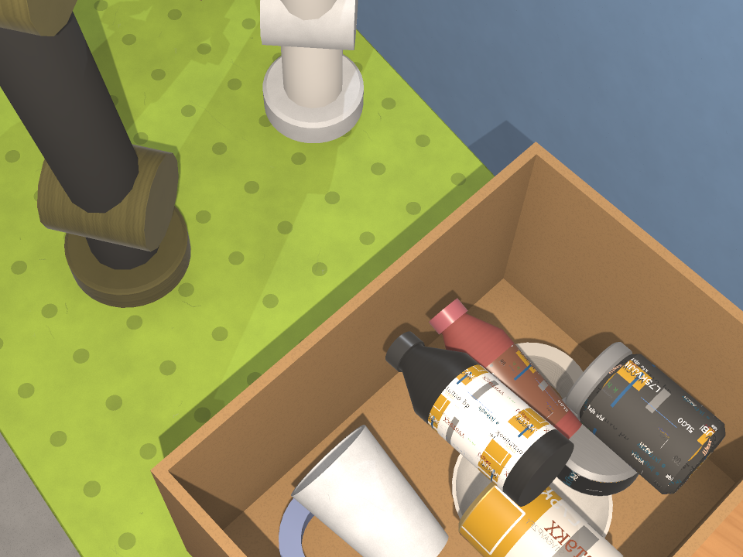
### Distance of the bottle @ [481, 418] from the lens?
Around 84.6 centimeters.

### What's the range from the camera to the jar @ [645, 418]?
Around 89.4 centimeters.

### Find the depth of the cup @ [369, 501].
Around 92.3 centimeters.

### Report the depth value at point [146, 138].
Around 120.9 centimeters.

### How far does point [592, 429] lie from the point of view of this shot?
Around 92.7 centimeters.

